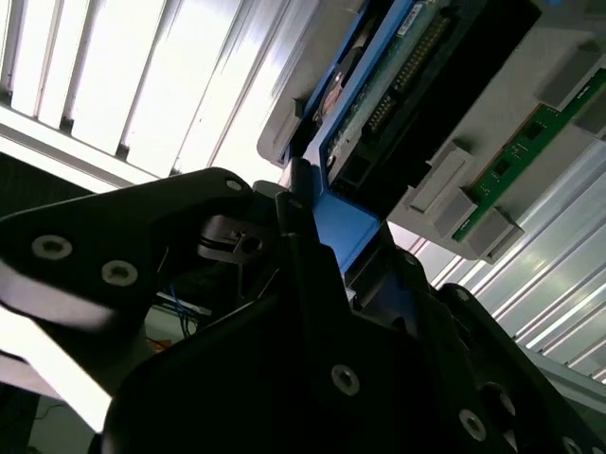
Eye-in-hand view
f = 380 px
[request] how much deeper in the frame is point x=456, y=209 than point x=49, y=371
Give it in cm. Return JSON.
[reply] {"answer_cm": 20.7}
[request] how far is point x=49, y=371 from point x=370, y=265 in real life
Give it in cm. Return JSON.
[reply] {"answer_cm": 9.5}
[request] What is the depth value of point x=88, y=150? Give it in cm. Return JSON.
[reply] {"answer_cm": 27.0}
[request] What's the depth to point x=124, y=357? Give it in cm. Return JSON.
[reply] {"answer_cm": 6.7}
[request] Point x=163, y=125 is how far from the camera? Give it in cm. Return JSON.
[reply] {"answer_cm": 26.1}
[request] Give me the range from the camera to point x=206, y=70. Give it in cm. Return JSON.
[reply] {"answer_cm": 24.3}
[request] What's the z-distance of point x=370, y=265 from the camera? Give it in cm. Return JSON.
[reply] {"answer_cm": 13.1}
